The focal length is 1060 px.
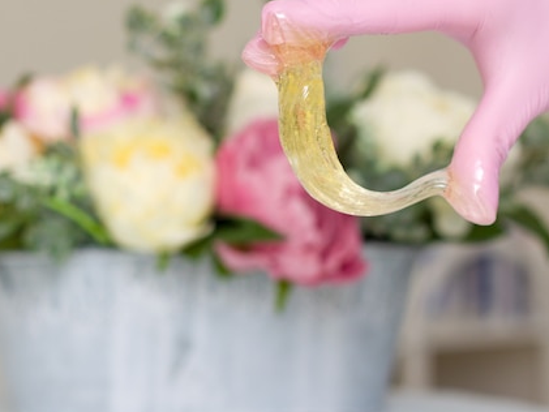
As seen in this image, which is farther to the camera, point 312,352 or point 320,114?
point 312,352

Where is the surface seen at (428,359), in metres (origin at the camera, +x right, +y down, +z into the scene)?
(0.41, 0.41, 2.81)

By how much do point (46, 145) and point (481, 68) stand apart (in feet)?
1.43

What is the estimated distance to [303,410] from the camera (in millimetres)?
774

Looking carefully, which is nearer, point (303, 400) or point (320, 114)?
point (320, 114)

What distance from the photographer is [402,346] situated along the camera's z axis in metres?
2.58

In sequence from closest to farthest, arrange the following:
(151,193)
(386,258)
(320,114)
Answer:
1. (320,114)
2. (151,193)
3. (386,258)

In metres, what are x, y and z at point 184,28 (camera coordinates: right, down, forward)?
(-0.06, -0.12, 0.75)

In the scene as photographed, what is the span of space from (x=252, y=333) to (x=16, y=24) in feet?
6.58

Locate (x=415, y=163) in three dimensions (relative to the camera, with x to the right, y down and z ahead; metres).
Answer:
(0.09, -0.03, 0.71)

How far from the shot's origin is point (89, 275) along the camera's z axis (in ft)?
2.45

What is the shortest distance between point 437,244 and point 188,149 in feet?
0.68

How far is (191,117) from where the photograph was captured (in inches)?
30.8

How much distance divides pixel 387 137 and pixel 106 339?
0.24 metres

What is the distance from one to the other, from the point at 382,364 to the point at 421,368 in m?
1.78

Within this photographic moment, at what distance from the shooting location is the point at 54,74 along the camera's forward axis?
8.73 ft

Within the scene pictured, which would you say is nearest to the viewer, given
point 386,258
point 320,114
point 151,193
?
point 320,114

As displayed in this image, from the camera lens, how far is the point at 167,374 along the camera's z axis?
0.76 metres

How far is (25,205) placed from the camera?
688 millimetres

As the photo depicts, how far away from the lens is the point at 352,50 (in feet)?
10.6

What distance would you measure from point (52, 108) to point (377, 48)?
99.6 inches

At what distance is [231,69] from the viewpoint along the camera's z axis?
2.66ft

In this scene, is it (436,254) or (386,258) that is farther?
(436,254)
